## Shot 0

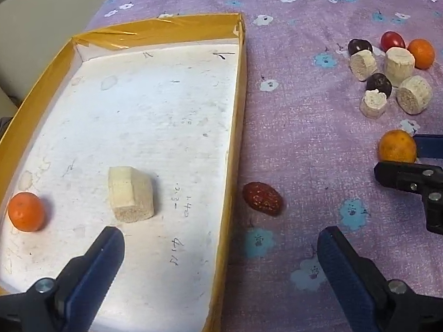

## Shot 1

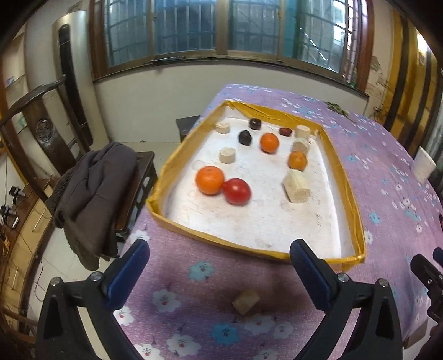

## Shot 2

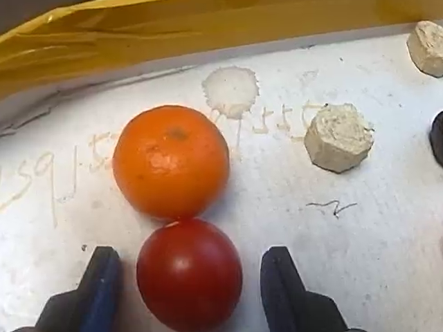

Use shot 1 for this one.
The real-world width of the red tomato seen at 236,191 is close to 0.03 m.
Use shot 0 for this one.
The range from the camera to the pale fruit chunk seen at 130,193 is 0.17 m.
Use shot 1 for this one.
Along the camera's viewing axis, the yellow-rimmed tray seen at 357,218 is 0.14 m out.
